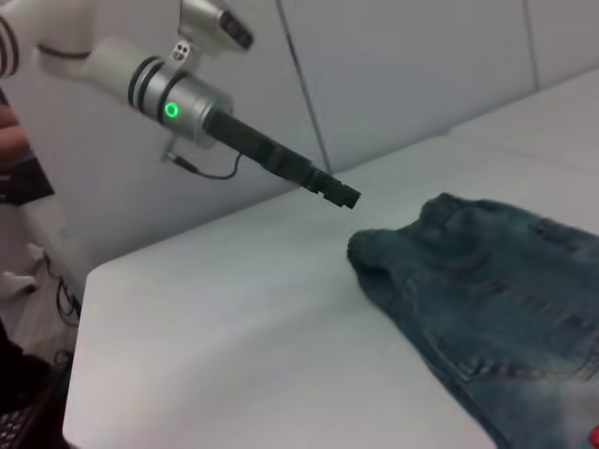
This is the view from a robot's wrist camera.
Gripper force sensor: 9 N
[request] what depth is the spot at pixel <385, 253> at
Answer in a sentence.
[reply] The depth is 538 mm.
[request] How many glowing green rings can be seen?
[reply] There is one glowing green ring.
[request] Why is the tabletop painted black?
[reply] The tabletop isn't black; it is white.
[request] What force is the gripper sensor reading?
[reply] The gripper force sensor reads 9 N.
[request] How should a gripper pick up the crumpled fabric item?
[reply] Pinch a raised fold and lift gently.
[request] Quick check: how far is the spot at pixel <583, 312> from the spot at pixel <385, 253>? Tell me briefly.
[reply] Close to 184 mm.
